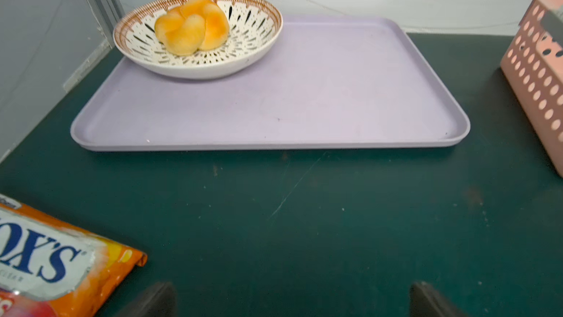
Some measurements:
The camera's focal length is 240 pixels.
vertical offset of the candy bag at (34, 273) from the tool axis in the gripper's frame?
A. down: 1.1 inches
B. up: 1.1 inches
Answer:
A.
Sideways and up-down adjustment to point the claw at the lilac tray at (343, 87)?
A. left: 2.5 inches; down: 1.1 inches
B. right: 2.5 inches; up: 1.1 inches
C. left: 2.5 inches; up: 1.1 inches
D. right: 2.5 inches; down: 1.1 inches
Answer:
B.
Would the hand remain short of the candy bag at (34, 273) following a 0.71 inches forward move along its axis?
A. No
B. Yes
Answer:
B.
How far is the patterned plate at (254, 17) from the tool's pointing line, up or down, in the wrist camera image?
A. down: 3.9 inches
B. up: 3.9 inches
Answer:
B.
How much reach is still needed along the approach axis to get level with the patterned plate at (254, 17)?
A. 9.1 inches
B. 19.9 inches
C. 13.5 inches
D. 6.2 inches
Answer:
C.
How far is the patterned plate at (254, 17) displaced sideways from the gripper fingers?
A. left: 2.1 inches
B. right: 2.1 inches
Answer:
A.
